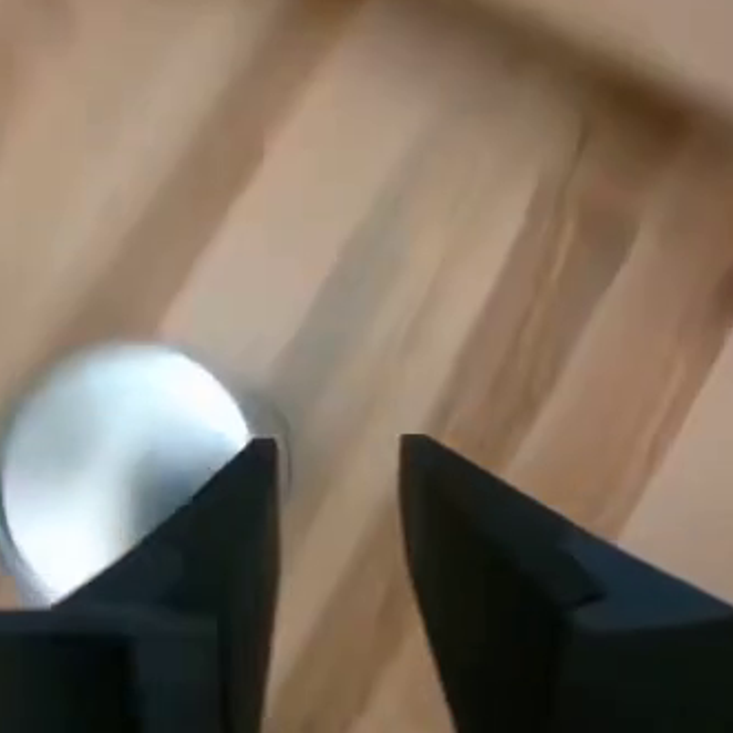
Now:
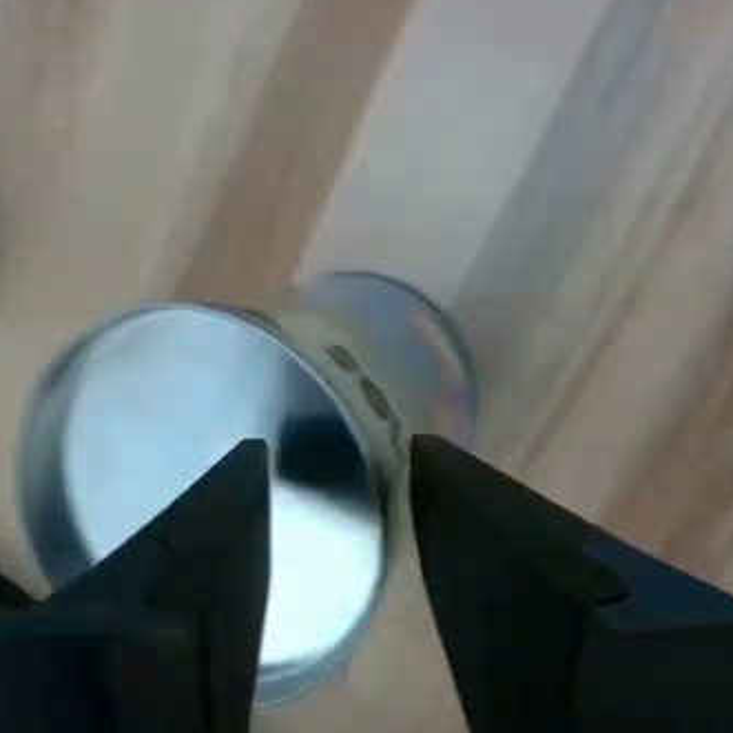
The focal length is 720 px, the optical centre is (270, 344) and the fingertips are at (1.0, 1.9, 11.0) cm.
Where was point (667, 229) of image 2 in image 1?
[397, 361]
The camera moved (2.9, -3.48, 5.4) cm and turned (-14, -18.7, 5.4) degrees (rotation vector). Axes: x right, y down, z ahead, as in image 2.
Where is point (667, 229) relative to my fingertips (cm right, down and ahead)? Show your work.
Same point in image 1: (397, 361)
Lens distortion: small
Corrected for the turn = (397, 361) rotated by (14, 18.7, -5.4) degrees = (665, 145)
Disparity in y = 145 - 229 = -84 px
Pixels from centre = 145 - 344 = -199 px
Depth = (focal length · move down - pixels from centre · move ahead) / disparity = (720 · (-3.48) - (-199) · 5.4) / (-84) = (-2505.6 - (-1074.6)) / (-84) = -1431 / (-84) = 17.0 cm
Right of the camera = (x - centre x) · depth / focal length = (667 - 270) · 17.0 / 720 = 9.4 cm
Down from the camera = (y - centre y) · depth / focal length = (229 - 344) · 17.0 / 720 = -2.7 cm
Offset = (right, down, depth) - fingertips = (9.4, -2.7, 17.0) - (1.0, 1.9, 11.0) = (8.4, -4.6, 6.0) cm
Between the fingers? no
